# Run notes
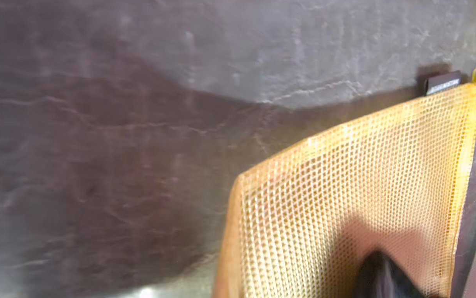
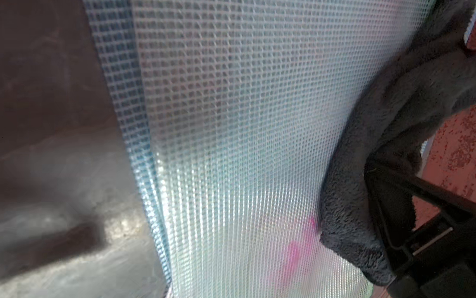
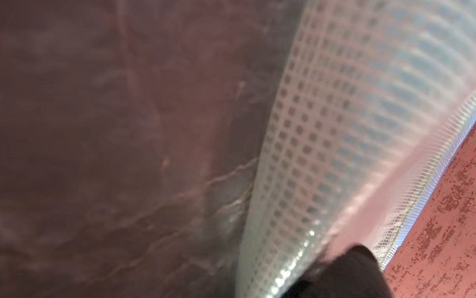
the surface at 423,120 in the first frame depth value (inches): 6
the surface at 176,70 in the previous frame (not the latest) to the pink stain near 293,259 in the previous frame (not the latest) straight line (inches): 7
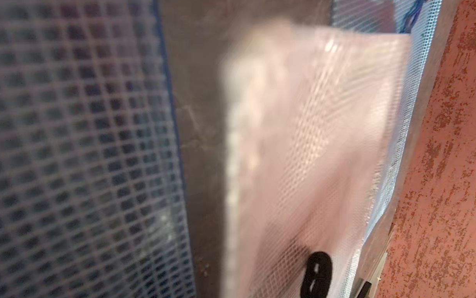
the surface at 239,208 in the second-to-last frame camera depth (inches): 3
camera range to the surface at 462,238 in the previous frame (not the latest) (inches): 19
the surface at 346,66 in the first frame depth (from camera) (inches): 5
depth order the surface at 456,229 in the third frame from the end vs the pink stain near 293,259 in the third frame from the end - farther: pink stain near 293,259 in the third frame from the end
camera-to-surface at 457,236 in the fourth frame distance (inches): 22
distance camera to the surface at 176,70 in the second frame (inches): 4
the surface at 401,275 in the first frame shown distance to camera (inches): 5
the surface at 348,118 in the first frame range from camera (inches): 5
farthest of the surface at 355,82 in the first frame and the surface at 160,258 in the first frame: surface at 355,82 in the first frame
